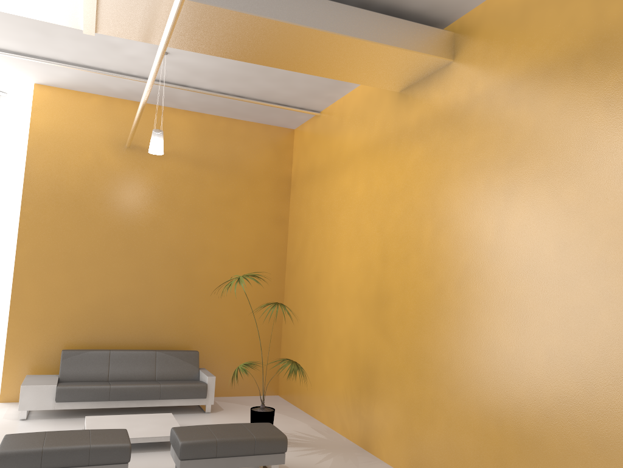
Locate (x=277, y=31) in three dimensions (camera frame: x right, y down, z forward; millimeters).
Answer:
(-300, -1791, 4792)

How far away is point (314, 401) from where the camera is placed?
7.56 meters

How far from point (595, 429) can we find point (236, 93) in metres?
6.09

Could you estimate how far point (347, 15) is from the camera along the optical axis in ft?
15.9

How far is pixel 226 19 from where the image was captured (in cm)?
460

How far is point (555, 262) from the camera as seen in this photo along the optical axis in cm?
393

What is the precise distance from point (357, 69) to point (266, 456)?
12.8 ft

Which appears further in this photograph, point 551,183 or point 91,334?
point 91,334

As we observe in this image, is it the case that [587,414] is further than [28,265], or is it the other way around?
[28,265]

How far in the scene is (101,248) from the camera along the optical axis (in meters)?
8.00

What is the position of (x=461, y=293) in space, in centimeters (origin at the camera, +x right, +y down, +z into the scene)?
(135, 53, 486)

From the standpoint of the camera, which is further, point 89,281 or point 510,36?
point 89,281

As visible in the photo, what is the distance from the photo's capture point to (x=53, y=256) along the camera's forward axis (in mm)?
7739

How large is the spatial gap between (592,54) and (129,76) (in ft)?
18.6

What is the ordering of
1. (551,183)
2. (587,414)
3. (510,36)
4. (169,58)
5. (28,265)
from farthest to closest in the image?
1. (28,265)
2. (169,58)
3. (510,36)
4. (551,183)
5. (587,414)

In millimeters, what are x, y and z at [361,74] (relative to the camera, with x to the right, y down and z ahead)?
(524, -1683, 5707)

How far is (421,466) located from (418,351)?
107 centimetres

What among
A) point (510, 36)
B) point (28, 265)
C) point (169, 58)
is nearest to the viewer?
point (510, 36)

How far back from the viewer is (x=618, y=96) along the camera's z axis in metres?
3.57

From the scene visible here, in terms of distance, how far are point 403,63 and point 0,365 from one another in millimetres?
6614

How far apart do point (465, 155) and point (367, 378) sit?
2.82 meters

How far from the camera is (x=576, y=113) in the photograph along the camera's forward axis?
12.7ft

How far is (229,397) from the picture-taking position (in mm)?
8578
